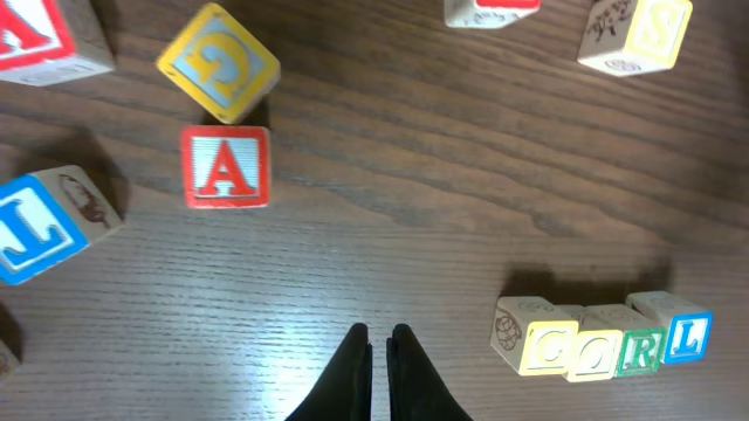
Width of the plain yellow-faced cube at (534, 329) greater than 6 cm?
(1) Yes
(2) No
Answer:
(2)
